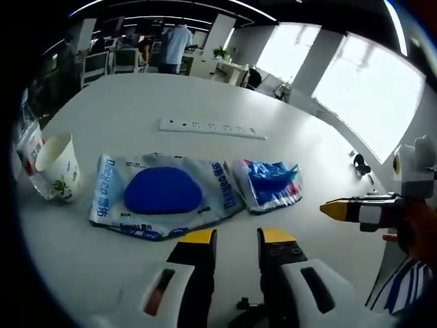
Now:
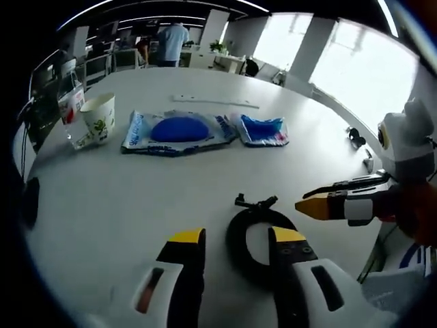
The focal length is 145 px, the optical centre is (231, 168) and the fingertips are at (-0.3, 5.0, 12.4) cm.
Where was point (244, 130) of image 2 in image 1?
[249, 188]
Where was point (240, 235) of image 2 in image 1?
out of view
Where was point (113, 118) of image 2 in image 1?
[74, 171]
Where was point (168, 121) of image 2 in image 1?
[147, 175]
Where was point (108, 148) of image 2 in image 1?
[76, 208]
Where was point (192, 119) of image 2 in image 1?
[180, 171]
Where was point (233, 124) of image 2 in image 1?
[234, 177]
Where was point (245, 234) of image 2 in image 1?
out of view
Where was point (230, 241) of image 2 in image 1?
out of view
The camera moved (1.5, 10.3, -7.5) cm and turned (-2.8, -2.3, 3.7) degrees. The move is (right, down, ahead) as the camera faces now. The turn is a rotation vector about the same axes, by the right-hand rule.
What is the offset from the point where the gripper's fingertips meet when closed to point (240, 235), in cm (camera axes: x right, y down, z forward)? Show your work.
Same point in image 1: out of view, so can't triangulate
Depth by eye ≈ 15.9 cm
Right of the camera ≈ 1.0 cm
Down from the camera ≈ 8.0 cm
Offset = (right, down, depth) - fingertips = (1.0, 8.0, 15.9) - (-0.3, 5.0, 12.4) = (1.3, 3.0, 3.5) cm
Would closing now pinch that exact spot? no
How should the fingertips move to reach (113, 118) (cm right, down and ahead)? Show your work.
Same point in image 1: (74, 171)
Lens distortion: too large to triangulate
Depth by eye ≈ 18.6 cm
Right of the camera ≈ -21.8 cm
Down from the camera ≈ -9.1 cm
Offset = (right, down, depth) - fingertips = (-21.8, -9.1, 18.6) - (-0.3, 5.0, 12.4) = (-21.5, -14.1, 6.2) cm
Would closing now pinch that exact spot? no
